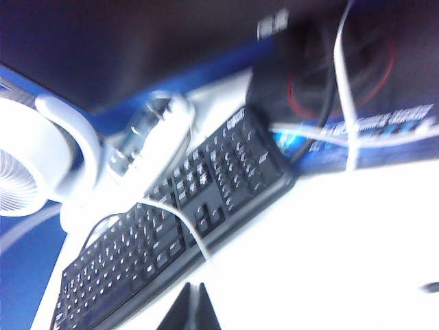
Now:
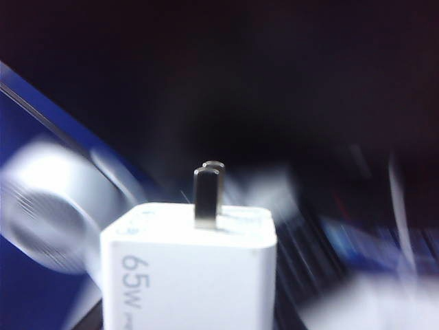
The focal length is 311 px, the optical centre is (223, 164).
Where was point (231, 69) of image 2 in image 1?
out of view
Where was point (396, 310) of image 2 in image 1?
[345, 198]
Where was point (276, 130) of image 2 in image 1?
out of view
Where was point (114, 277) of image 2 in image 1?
moved
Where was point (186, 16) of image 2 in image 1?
out of view
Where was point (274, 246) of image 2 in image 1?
moved
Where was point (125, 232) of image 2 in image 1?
moved
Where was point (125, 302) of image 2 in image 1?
moved
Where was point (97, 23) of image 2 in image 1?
out of view
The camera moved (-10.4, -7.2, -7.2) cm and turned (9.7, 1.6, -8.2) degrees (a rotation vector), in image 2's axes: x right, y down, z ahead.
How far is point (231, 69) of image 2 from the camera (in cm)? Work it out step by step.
Same point in image 1: out of view, so can't triangulate
Estimated depth ~ 27.0 cm
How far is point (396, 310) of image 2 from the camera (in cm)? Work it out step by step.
Same point in image 1: (345, 198)
Lens distortion: small
With the camera's turn undone = (345, 198) rotated by (-9.7, -1.6, 8.2) degrees = (329, 269)
Parallax in x = 329 - 396 = -67 px
Pixels from centre = 329 - 223 = 106 px
Depth = (focal length * move right - pixels from centre * move ahead) / parallax = (311 * (-10.4) - 106 * (-7.2)) / (-67) = (-3234.4 - (-763.2)) / (-67) = -2471.2 / (-67) = 36.9 cm
